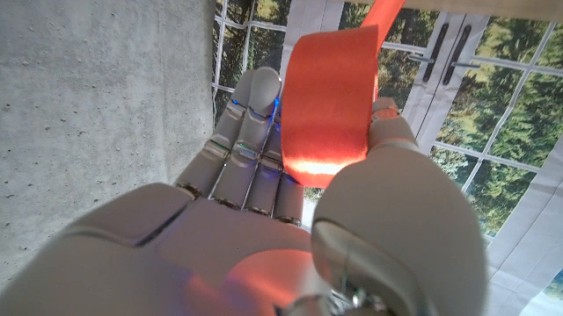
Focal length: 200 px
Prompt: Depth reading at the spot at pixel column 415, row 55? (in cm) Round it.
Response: about 51 cm

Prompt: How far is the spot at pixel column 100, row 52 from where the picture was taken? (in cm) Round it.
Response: about 47 cm

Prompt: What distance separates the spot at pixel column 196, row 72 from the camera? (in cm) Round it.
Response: about 74 cm

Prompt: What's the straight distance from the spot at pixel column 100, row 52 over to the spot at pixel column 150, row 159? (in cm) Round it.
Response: about 31 cm

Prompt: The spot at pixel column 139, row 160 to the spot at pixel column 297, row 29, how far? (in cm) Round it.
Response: about 62 cm

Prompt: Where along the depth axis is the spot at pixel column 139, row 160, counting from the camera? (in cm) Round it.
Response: about 63 cm

